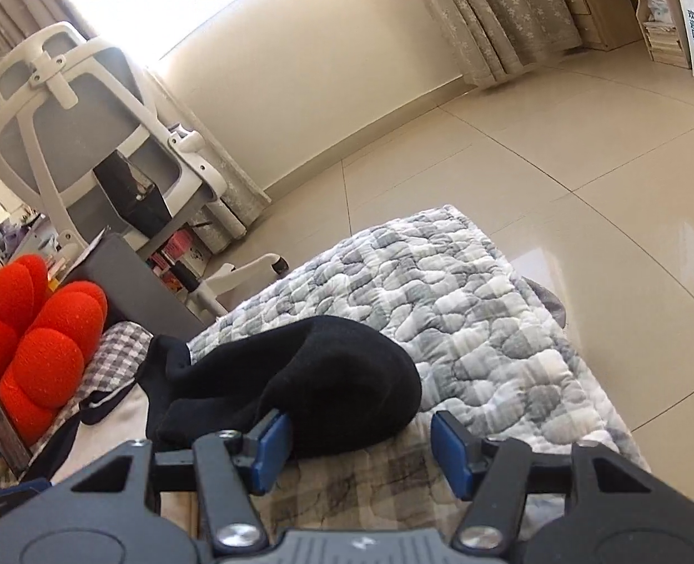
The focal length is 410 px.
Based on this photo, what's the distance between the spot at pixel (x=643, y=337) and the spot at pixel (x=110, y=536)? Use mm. 688 millimetres.
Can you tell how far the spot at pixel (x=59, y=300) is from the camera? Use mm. 613 millimetres.
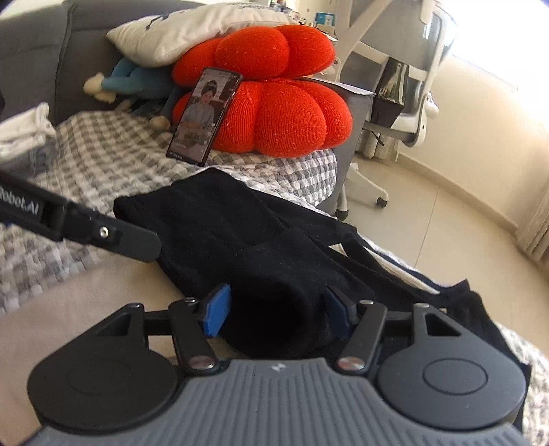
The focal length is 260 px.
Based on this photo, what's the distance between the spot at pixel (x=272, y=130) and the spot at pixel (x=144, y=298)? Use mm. 299 millimetres.
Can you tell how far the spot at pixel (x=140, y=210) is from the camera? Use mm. 213 millimetres.
